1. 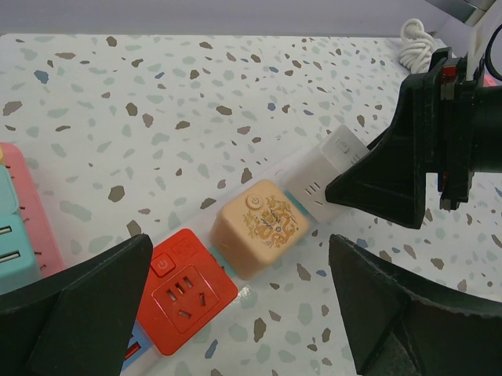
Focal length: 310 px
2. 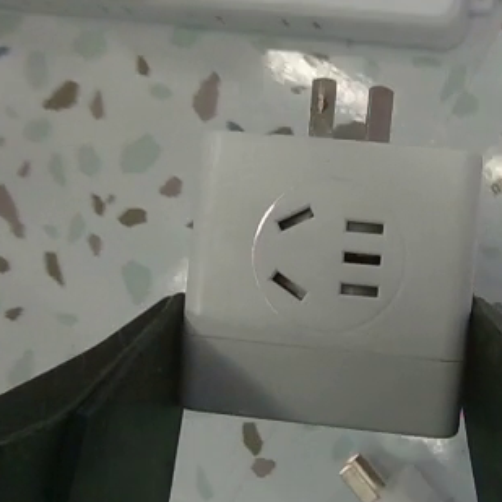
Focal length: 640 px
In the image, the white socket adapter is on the right.
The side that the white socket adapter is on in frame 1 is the right.
